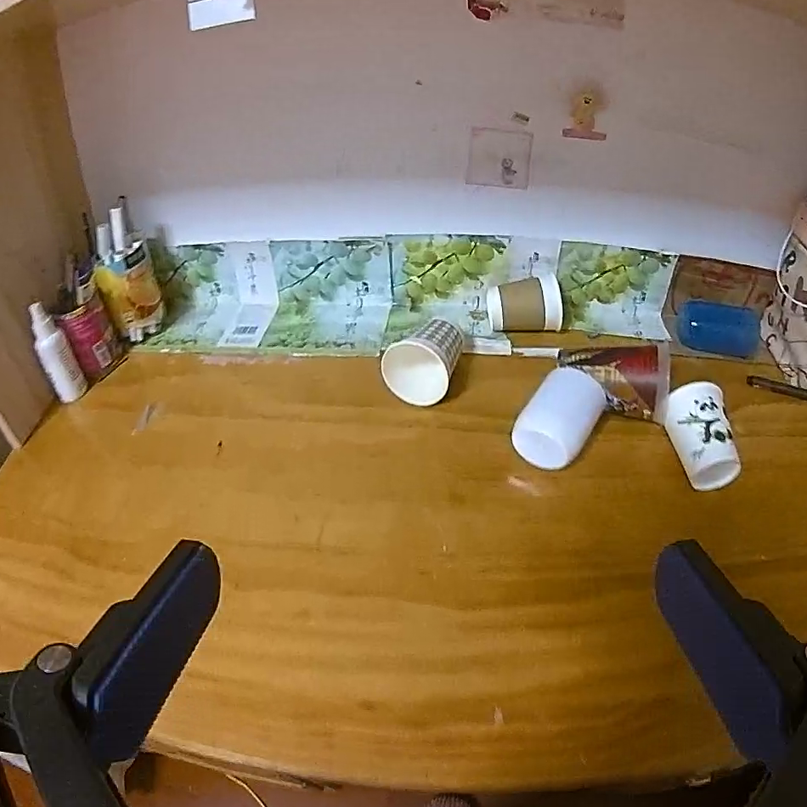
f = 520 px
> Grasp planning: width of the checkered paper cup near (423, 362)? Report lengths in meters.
Close to 0.070m.
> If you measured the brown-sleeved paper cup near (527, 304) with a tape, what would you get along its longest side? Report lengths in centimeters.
8.8cm.
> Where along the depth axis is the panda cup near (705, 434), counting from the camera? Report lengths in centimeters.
Roughly 42.2cm.
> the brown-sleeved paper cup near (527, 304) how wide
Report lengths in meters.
Roughly 0.061m.
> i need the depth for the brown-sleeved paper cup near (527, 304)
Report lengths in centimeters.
58.2cm.
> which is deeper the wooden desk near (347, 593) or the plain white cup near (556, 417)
The plain white cup, by depth.
